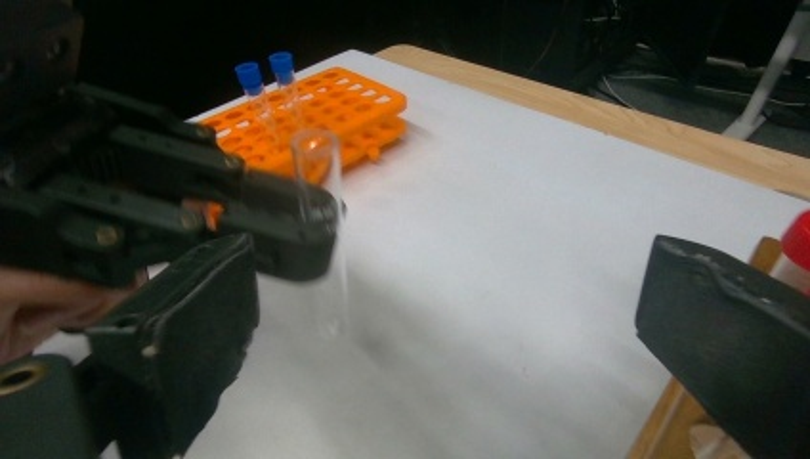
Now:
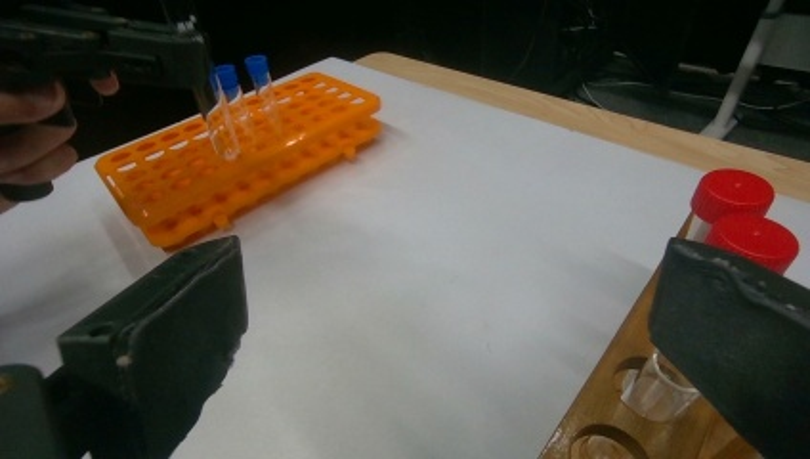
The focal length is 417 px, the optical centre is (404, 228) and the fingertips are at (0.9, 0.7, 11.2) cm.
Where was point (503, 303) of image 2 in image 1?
[539, 322]
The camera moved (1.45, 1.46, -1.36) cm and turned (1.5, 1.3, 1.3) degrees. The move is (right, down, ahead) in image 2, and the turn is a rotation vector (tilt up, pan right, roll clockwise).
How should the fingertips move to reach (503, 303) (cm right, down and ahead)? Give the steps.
Match in image 1: (539, 322)
Lens distortion: small
Without the rotation = (539, 322) rotated by (-1.5, -1.3, -1.3) degrees = (532, 330)
Parallax in x = 532 - 503 = 29 px
Pixels from centre = 532 - 404 = 128 px
Depth = (focal length · move right - pixels from centre · move ahead) / parallax = (417 · 1.45 - 128 · (-1.36)) / 29 = (604.65 - (-174.08)) / 29 = 778.73 / 29 = 26.9 cm
Right of the camera = (x - centre x) · depth / focal length = (503 - 404) · 26.9 / 417 = 6.4 cm
Down from the camera = (y - centre y) · depth / focal length = (303 - 228) · 26.9 / 417 = 4.8 cm
From the fingertips = (right, down, depth) - fingertips = (6.4, 4.8, 26.9) - (0.9, 0.7, 11.2) = (5.5, 4.1, 15.7) cm
Between the fingers? no
